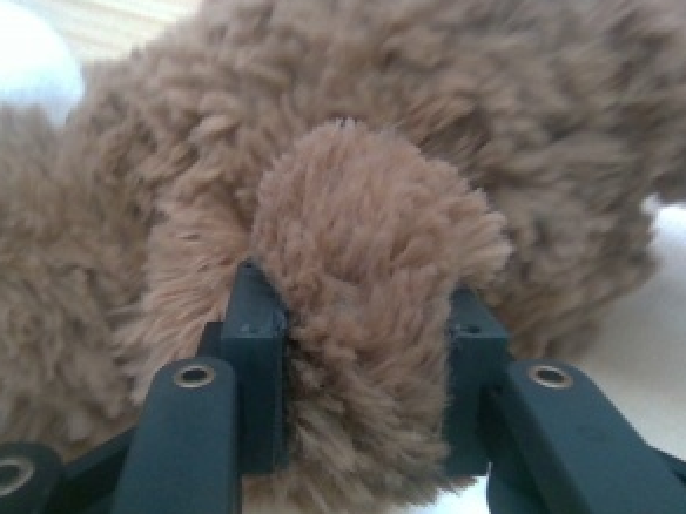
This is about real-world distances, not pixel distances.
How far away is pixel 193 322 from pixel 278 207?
28 millimetres

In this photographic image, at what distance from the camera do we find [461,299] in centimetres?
8.6

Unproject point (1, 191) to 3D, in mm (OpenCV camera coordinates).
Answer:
(-81, -16, 113)

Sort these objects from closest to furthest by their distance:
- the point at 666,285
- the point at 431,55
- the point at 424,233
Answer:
the point at 424,233
the point at 431,55
the point at 666,285

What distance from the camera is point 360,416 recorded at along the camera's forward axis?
0.260 feet

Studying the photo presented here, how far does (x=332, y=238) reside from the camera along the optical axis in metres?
0.083

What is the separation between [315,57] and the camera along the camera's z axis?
0.101 meters

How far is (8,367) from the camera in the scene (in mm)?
108

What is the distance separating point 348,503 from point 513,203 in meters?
0.070

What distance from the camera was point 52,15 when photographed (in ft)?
1.097

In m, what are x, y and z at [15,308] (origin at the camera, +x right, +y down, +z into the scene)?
(-0.074, 0.012, 0.108)

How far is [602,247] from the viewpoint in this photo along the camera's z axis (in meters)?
0.126

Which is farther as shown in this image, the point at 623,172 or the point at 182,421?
the point at 623,172

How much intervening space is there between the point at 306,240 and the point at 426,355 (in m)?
0.026

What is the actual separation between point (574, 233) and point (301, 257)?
0.067 meters

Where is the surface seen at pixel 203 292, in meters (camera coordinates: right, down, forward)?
(-0.027, 0.007, 0.097)

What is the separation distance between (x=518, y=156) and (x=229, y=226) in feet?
0.208

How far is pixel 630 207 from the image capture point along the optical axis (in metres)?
0.125

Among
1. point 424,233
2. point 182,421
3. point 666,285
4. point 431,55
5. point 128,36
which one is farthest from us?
point 128,36

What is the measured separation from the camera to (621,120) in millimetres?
114

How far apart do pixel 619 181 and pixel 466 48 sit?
1.83 inches

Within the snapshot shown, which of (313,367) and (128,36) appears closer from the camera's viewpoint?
(313,367)

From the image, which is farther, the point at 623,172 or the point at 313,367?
the point at 623,172
